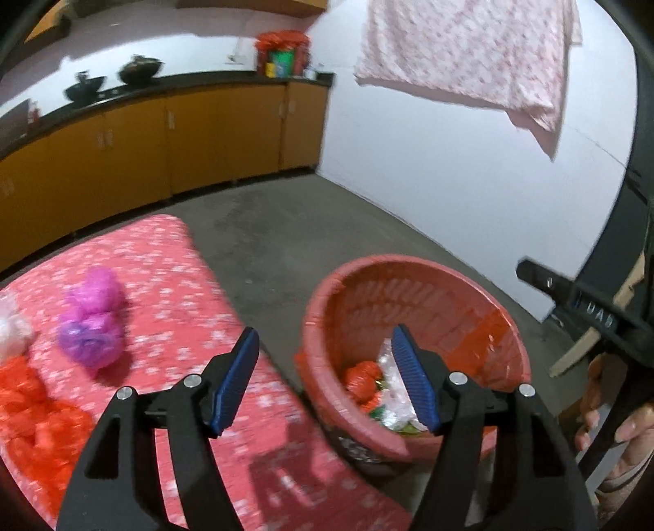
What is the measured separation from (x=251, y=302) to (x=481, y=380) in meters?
0.788

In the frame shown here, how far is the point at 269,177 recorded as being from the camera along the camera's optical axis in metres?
1.823

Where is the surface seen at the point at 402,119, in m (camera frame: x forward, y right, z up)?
(1.228, 0.439, 0.838)

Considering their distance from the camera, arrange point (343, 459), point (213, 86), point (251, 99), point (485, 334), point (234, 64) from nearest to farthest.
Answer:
point (343, 459), point (485, 334), point (213, 86), point (251, 99), point (234, 64)

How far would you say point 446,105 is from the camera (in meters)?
0.986

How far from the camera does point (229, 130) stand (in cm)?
131.1

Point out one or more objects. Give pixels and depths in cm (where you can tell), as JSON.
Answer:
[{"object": "purple bag", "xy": [92, 317]}, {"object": "pink floral cloth", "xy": [172, 286], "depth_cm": 24.5}]

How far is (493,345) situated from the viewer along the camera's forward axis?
0.910 feet

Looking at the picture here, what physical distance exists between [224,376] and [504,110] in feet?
4.374

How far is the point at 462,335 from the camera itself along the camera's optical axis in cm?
33.6

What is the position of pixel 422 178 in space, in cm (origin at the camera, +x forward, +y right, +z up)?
(129.1, 54.1, 49.0)

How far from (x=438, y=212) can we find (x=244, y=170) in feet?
4.127

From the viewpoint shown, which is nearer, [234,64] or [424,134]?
[424,134]

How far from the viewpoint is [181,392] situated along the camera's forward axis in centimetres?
6.2

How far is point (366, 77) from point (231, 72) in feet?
3.517

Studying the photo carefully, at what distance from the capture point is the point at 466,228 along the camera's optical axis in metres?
1.185

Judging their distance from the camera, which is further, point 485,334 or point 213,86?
point 213,86

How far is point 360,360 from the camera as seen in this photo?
40.4 cm
